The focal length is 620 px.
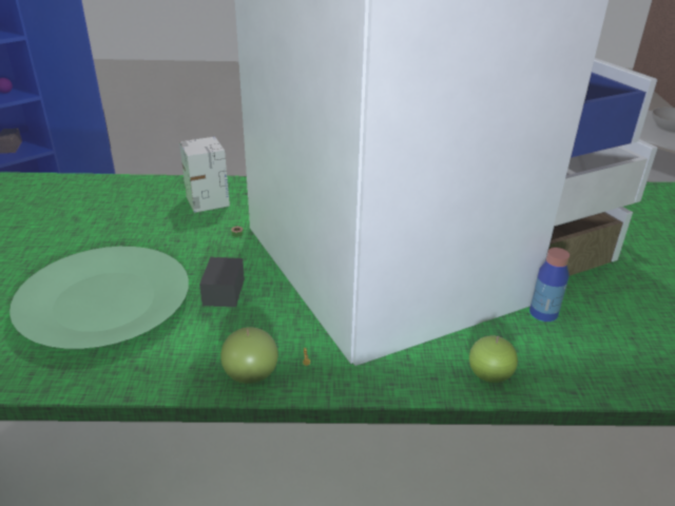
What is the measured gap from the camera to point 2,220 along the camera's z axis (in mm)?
1151

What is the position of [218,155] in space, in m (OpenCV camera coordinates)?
(-0.220, -0.181, 1.151)

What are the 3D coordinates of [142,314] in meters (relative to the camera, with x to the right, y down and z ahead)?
(-0.289, 0.092, 0.922)

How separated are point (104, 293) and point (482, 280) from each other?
0.574 meters

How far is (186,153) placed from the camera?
44.68 inches

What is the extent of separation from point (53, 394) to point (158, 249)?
34.8cm

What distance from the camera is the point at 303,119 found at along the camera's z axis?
2.623 feet

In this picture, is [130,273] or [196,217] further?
[196,217]

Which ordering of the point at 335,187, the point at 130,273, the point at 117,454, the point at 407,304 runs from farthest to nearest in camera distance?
the point at 117,454 > the point at 130,273 > the point at 407,304 > the point at 335,187

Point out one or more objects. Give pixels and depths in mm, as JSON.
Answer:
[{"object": "box", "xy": [205, 173], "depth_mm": 1158}, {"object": "plate", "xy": [99, 297], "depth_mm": 955}, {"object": "block", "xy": [222, 281], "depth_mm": 932}, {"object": "bottle", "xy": [551, 286], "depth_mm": 899}]

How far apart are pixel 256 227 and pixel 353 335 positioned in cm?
36.2

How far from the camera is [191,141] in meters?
1.179

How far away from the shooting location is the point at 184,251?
107.6 centimetres

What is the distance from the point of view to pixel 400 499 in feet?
5.674

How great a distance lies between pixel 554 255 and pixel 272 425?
1.289 metres

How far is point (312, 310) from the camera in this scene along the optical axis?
940mm

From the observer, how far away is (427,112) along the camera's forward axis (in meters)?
0.686

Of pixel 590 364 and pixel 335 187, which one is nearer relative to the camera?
pixel 335 187
